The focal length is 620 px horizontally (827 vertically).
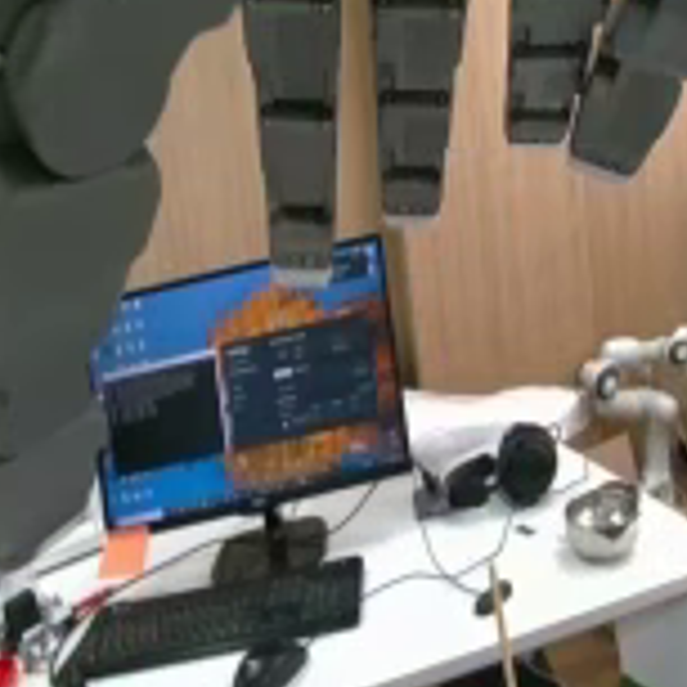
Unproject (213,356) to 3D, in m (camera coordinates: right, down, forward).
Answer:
(-0.230, 0.019, 1.113)

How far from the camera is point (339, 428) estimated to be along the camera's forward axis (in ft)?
3.597

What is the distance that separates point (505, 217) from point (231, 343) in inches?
74.25

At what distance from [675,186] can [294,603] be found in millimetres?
2708

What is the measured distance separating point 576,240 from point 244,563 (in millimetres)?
2180

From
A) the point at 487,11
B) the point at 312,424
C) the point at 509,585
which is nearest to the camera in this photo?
the point at 509,585

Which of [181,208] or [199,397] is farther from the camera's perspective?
[181,208]

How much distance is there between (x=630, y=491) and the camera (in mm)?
937

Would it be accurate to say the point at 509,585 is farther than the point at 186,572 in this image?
No

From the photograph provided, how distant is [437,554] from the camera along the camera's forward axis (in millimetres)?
997

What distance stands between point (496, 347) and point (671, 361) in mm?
794

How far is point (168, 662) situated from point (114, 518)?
11.53 inches

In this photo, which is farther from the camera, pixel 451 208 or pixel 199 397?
pixel 451 208

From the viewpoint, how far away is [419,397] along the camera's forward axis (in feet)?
3.986

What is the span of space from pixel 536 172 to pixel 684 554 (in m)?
2.088

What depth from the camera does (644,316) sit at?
9.439 ft

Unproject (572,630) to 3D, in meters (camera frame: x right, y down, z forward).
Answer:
(0.297, 0.282, 0.773)

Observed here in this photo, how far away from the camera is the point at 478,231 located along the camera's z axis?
8.828ft

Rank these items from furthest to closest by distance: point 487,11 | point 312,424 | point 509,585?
point 487,11
point 312,424
point 509,585

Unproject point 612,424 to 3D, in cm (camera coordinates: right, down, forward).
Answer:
(126.5, 28.6, 280.2)

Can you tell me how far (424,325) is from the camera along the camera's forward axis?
105.71 inches

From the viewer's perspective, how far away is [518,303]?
273.2cm

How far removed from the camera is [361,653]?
80.8cm
